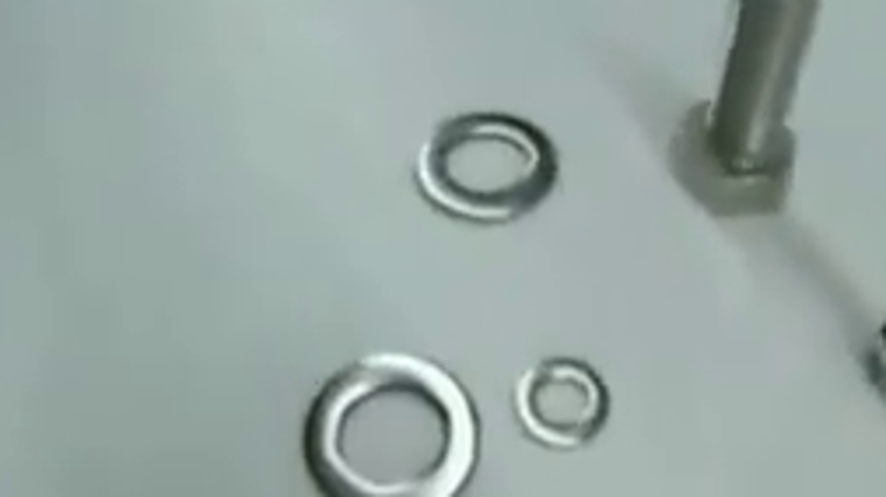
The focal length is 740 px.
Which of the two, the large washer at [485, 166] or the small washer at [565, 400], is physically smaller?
small washer
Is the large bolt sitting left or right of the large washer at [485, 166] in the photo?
right
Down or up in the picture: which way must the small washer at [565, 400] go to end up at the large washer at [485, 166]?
up
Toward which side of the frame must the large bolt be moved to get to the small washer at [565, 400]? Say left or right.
left
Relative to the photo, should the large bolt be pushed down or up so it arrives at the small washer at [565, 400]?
down
